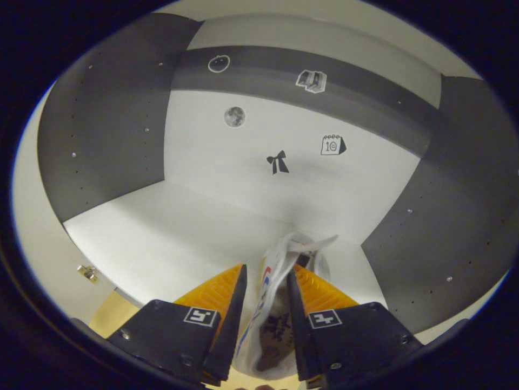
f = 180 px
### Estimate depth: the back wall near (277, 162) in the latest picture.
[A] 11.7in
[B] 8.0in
A

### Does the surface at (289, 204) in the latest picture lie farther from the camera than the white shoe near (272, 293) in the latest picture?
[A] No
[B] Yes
B

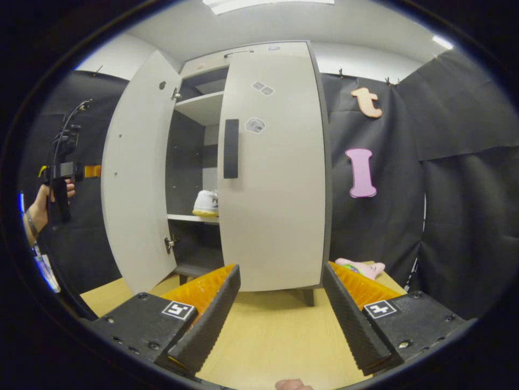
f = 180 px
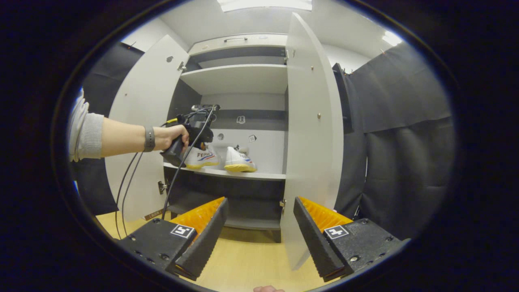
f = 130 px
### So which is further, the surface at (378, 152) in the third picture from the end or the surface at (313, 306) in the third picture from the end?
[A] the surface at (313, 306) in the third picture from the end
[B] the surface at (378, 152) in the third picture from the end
B

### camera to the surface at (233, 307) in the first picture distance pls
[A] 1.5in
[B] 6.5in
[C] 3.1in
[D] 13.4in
C

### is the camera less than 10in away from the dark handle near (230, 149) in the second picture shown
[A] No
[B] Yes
A

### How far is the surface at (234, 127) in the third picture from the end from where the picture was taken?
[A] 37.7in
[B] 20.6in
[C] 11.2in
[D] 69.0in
C

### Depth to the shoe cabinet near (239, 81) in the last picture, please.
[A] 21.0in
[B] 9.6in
A

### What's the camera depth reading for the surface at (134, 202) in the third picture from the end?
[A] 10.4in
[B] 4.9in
A

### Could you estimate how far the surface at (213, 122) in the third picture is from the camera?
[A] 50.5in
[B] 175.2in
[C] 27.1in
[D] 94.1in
C

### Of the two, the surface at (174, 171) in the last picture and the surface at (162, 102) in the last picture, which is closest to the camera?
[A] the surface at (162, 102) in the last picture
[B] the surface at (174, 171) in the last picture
A

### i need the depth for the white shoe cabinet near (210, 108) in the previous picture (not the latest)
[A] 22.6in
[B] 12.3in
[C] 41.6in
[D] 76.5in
A

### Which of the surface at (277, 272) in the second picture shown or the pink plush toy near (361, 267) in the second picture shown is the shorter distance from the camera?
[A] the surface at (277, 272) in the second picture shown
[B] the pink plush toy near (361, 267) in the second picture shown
A

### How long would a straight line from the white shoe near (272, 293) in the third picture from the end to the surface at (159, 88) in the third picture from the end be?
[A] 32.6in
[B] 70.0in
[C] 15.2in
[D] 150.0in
C

